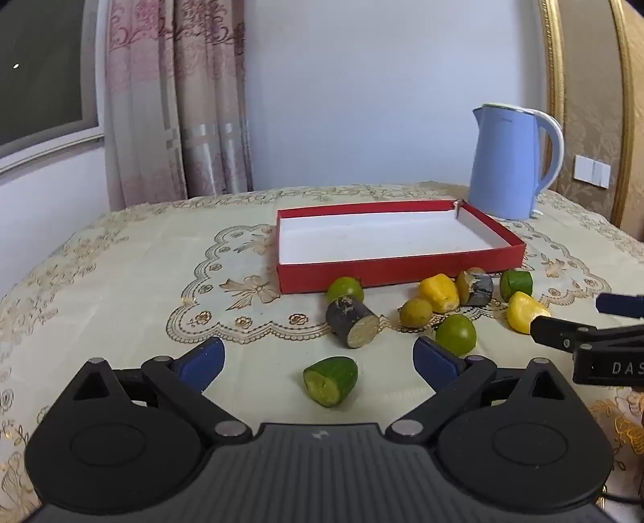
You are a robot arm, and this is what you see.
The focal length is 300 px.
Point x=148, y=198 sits 81.5 cm from the camera.
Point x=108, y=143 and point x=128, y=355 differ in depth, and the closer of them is point x=128, y=355.
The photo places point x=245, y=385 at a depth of 20.7 cm.
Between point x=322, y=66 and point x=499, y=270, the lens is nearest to point x=499, y=270.
